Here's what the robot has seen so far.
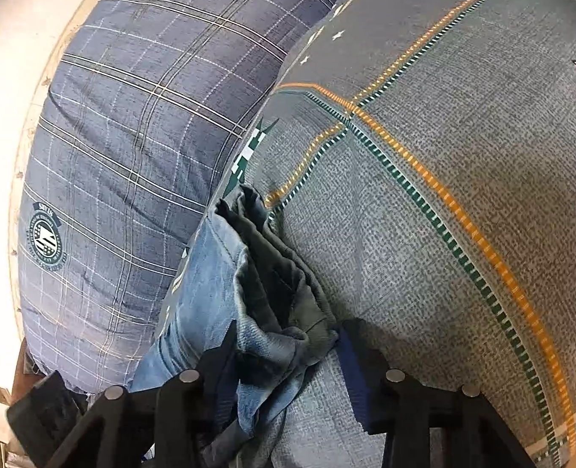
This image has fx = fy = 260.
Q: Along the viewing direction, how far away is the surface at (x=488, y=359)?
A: I'd say 5.7 cm.
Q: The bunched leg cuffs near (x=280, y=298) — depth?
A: Around 12.9 cm.
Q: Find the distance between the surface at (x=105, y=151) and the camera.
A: The surface at (x=105, y=151) sits about 33.4 cm away.
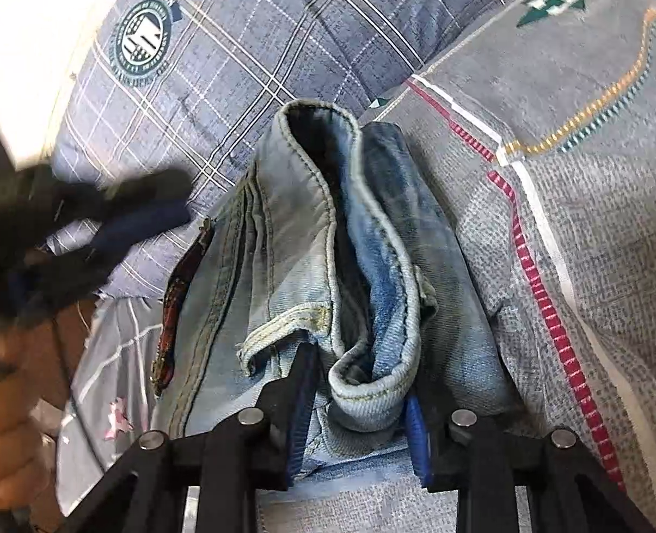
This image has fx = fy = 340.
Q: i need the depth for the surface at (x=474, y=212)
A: Approximately 13.1 cm.
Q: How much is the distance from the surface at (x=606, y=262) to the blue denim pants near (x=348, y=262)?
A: roughly 9.3 cm
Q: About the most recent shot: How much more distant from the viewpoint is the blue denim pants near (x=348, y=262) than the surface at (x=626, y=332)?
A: That's about 6.3 cm.
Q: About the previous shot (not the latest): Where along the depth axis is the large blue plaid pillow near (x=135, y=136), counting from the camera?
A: It's roughly 33.3 cm from the lens.
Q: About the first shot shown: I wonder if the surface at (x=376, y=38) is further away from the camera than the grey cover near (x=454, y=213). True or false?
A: True.
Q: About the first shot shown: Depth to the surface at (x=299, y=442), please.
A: 9.6 cm, roughly.
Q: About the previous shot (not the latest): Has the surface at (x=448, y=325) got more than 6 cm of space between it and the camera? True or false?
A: True.
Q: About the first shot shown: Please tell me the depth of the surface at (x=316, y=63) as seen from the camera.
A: About 21.6 cm.
